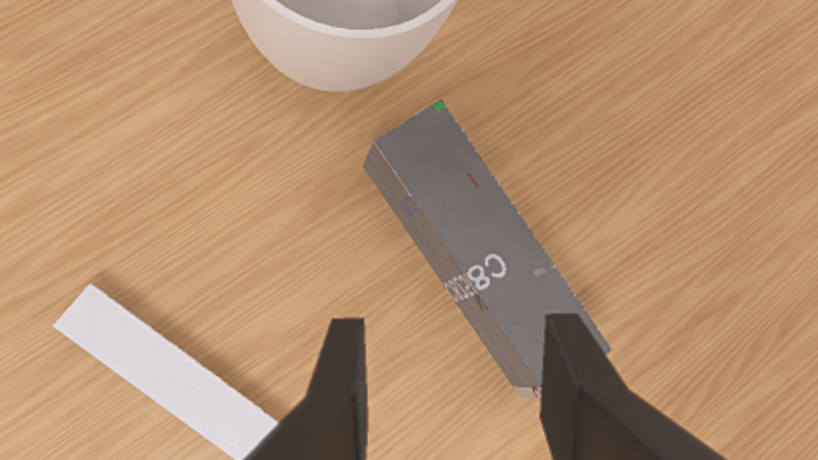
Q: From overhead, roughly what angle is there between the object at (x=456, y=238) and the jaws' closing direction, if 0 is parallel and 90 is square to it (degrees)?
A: 56
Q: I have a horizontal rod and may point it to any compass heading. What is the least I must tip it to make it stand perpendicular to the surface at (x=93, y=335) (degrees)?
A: 90
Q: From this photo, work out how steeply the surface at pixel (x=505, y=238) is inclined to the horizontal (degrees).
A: 0
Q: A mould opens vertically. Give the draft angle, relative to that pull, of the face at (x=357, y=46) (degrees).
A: 0
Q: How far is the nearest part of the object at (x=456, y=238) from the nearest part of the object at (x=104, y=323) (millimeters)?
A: 84
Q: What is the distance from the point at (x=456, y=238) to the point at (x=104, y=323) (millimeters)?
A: 147
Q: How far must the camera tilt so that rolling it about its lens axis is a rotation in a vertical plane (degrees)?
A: 75
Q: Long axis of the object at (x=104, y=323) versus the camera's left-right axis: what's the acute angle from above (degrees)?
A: 37
